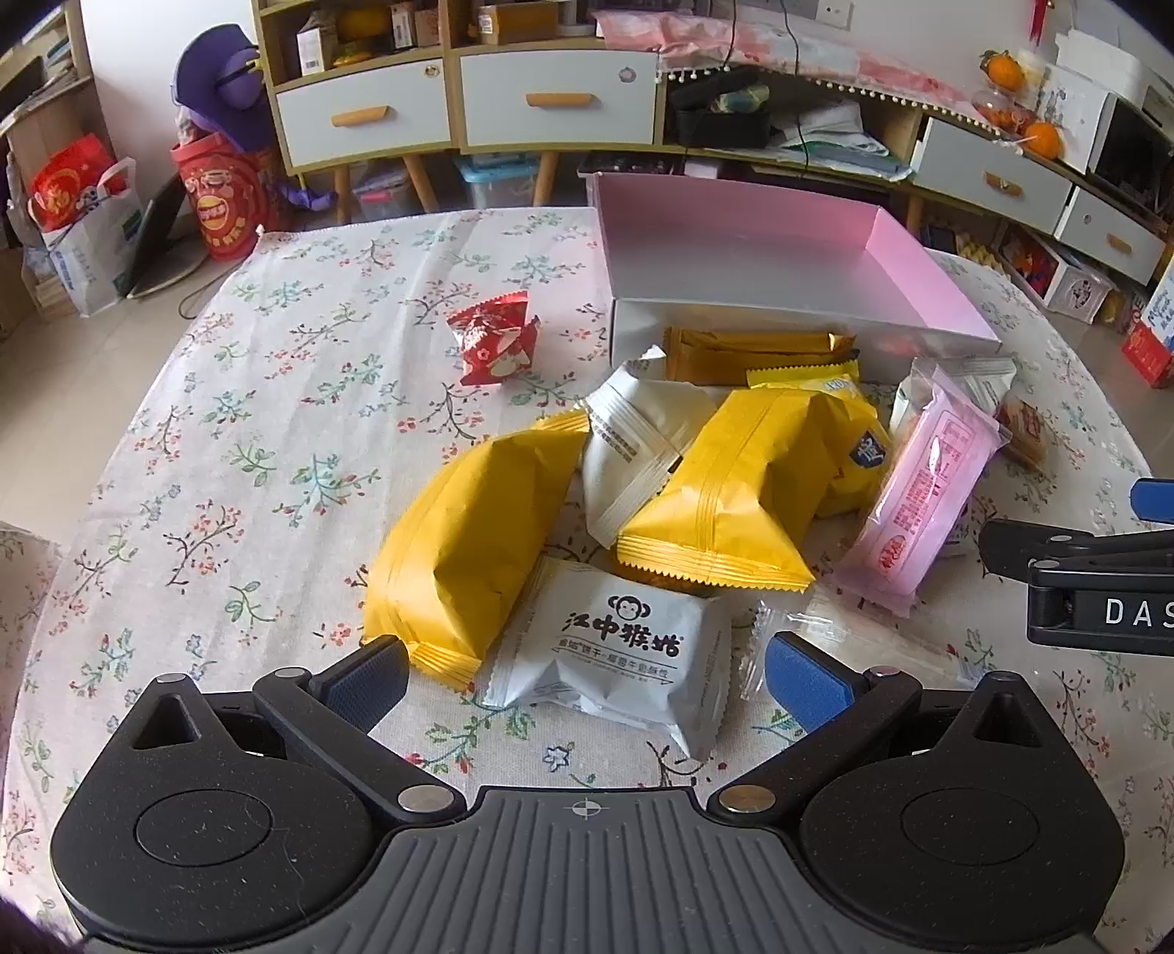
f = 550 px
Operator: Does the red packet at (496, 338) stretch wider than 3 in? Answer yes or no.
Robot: no
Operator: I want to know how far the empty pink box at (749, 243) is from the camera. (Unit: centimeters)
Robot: about 39.1 cm
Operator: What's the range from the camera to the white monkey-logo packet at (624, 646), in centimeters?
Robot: about 18.6 cm
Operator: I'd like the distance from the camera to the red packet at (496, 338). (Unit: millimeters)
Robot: about 271 mm
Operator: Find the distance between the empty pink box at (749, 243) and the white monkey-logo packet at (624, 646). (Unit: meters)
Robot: about 0.351 m
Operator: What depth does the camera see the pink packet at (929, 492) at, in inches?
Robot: about 7.4 in
